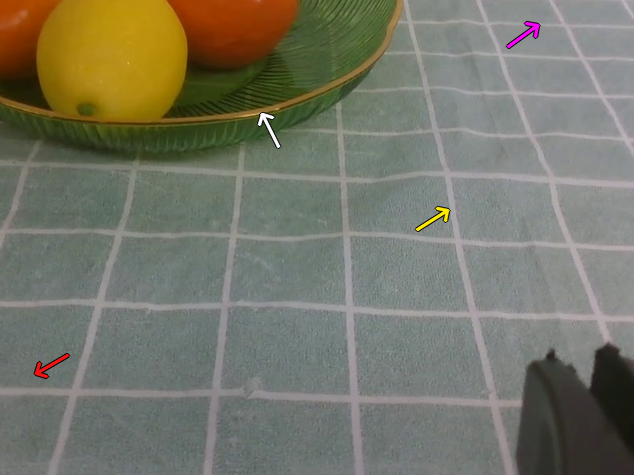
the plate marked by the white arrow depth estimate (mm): 315
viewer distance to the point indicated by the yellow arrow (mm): 326
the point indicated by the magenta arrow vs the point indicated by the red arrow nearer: point indicated by the red arrow
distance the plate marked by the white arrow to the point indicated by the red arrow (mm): 138
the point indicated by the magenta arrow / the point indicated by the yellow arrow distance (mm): 181
